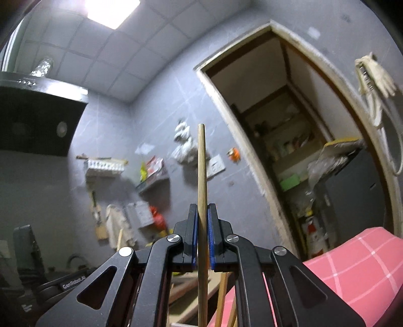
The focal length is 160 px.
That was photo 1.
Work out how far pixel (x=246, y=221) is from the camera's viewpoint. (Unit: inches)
29 inches

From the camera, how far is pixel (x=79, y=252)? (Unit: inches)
21 inches

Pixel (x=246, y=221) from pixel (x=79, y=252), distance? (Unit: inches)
35 inches

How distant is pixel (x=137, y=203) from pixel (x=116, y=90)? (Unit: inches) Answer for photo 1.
44 inches

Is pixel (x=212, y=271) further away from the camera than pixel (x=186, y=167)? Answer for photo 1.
no

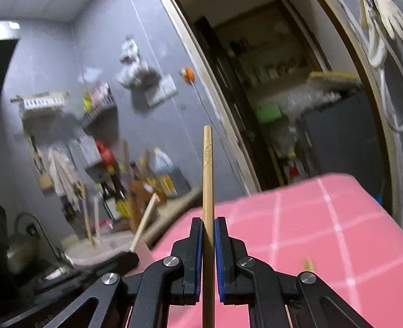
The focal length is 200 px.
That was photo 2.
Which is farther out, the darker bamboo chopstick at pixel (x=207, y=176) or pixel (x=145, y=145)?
pixel (x=145, y=145)

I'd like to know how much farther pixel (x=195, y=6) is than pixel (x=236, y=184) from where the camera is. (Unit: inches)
27 inches

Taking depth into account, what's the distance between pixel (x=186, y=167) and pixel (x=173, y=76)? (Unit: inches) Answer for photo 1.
31 inches

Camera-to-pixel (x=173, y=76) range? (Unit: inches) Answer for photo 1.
44 inches

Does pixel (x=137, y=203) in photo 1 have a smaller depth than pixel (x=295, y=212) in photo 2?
no

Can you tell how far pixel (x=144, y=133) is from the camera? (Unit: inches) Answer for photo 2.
39 inches

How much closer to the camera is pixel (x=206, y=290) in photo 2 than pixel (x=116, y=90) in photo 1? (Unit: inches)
44 inches

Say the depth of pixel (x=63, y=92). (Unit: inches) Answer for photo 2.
33 inches

